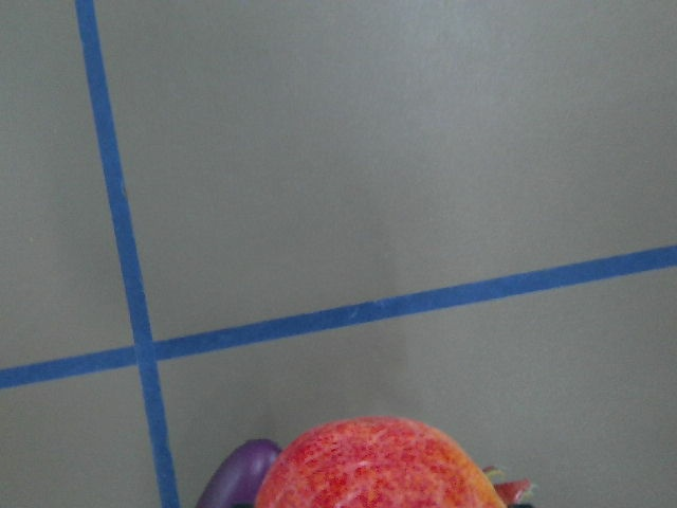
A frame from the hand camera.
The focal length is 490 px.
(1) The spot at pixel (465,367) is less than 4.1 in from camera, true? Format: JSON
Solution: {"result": false}
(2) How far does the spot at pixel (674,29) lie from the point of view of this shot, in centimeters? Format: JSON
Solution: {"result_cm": 23.7}
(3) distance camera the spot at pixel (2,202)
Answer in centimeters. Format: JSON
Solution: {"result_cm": 26.0}
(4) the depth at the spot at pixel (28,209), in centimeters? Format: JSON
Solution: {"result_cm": 25.9}
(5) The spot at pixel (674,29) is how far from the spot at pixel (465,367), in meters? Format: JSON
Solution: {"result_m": 0.195}
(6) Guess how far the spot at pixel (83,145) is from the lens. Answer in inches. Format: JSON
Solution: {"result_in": 10.2}
